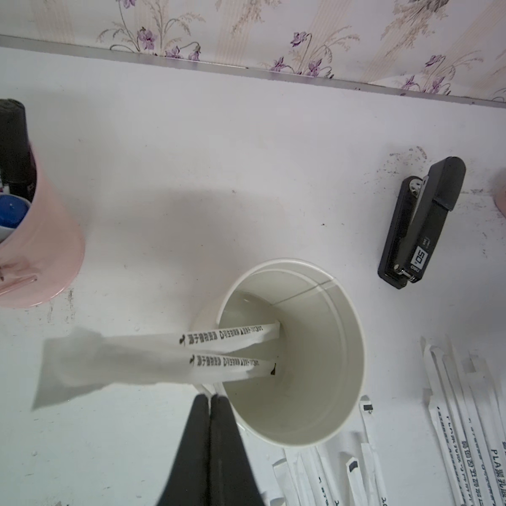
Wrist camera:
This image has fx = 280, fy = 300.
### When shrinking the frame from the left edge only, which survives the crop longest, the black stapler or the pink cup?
The black stapler.

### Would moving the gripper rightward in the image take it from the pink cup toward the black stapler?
Yes.

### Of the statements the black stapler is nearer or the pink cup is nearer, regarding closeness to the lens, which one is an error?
The black stapler is nearer.

